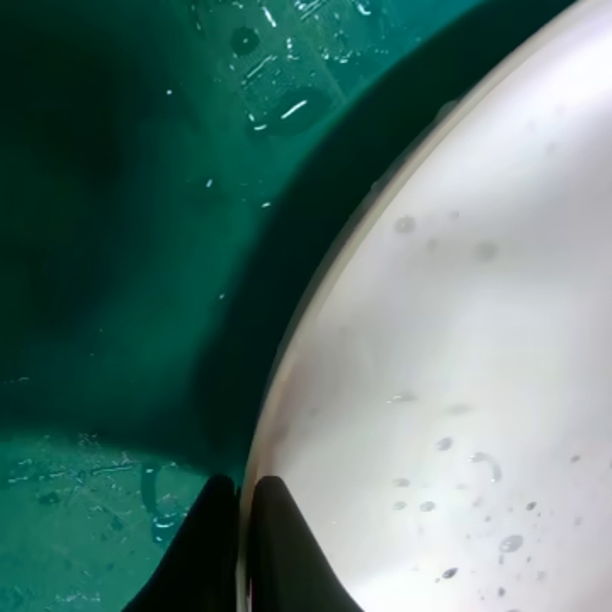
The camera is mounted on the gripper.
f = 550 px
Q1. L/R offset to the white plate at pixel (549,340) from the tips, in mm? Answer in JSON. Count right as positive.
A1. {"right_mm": 62}

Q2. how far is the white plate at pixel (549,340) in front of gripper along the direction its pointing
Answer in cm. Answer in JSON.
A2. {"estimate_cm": 2.5}

